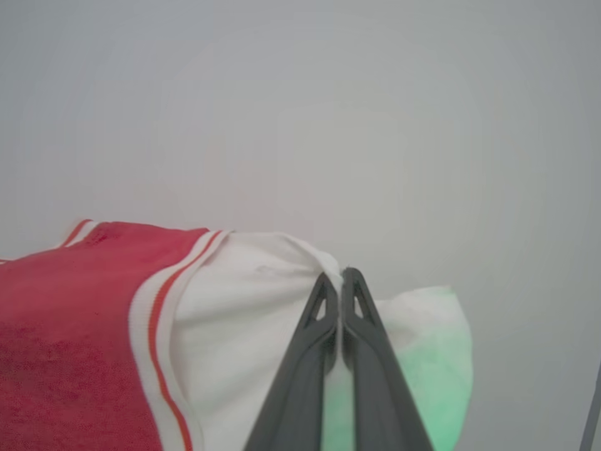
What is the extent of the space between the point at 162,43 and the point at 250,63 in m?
0.087

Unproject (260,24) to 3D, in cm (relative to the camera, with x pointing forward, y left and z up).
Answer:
(29.8, 3.9, 19.2)

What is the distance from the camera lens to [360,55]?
29.6cm

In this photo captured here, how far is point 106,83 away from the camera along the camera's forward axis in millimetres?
316

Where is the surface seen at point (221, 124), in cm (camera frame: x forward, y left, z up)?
(31.4, 7.8, 9.9)

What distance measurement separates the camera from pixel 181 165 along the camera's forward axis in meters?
0.320

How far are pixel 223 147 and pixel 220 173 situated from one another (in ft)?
0.086

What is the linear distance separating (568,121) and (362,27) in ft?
0.764

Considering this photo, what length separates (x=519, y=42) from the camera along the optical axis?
11.17 inches

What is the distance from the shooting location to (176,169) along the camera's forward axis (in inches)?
12.63

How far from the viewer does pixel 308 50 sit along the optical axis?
298 millimetres

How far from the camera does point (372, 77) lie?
11.75 inches

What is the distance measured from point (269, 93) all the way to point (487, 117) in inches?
8.70

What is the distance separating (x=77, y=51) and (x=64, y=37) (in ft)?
0.064

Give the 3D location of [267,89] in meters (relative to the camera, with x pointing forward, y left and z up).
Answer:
(0.306, 0.032, 0.133)

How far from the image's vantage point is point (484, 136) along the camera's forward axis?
299 mm

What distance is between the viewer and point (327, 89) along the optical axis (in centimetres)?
30.2

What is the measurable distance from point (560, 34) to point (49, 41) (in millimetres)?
512
